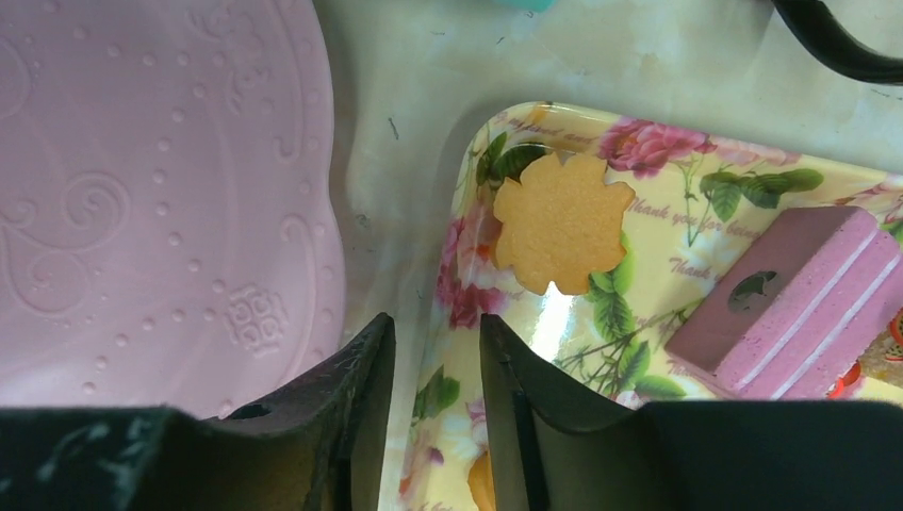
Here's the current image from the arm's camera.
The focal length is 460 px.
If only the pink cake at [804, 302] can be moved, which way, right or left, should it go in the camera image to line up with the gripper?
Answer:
left
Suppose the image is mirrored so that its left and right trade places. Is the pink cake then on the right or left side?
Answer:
left
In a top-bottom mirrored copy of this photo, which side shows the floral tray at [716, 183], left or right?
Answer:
right
